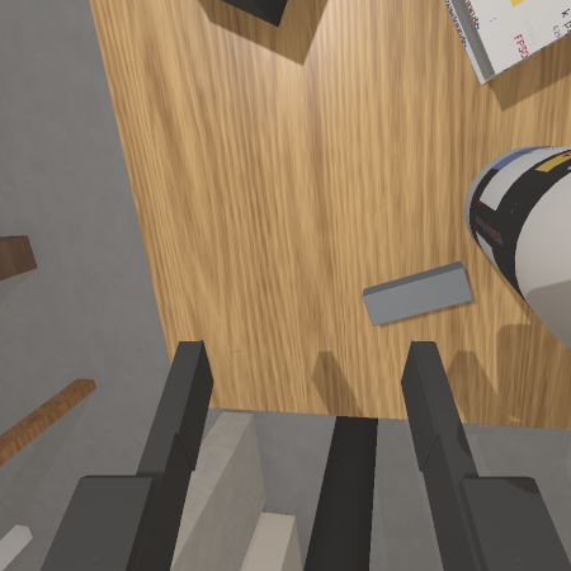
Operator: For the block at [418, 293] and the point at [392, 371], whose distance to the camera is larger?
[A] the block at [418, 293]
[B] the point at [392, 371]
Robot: B
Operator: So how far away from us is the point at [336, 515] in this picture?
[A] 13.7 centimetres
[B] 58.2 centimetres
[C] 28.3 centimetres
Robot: B
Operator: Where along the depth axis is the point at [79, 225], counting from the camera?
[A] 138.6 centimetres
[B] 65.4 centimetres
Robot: A
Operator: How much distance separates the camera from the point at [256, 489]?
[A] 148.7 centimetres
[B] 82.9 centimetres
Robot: A
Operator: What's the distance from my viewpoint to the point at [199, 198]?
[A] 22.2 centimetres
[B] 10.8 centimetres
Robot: A
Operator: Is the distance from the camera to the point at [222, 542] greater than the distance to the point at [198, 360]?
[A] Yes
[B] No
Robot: A
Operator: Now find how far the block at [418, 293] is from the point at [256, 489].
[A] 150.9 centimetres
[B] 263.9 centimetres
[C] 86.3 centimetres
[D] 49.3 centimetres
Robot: A
